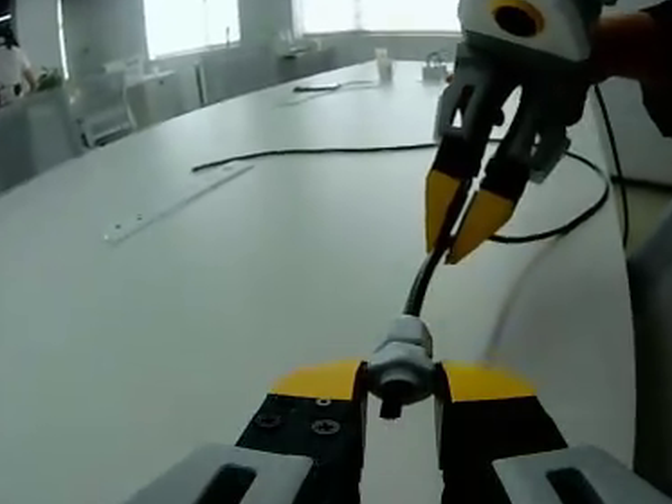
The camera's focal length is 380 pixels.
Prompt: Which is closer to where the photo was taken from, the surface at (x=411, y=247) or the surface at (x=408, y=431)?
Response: The surface at (x=408, y=431)

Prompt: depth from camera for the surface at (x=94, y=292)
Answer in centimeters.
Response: Approximately 36.6 centimeters

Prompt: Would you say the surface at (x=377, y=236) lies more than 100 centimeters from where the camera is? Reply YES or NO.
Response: NO

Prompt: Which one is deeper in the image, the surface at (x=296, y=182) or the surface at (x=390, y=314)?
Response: The surface at (x=296, y=182)

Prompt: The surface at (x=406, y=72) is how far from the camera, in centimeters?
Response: Approximately 153.7 centimeters

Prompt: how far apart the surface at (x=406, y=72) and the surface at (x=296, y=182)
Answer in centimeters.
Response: Approximately 124.3 centimeters

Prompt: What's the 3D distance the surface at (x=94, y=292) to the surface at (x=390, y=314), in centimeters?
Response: Approximately 32.1 centimeters

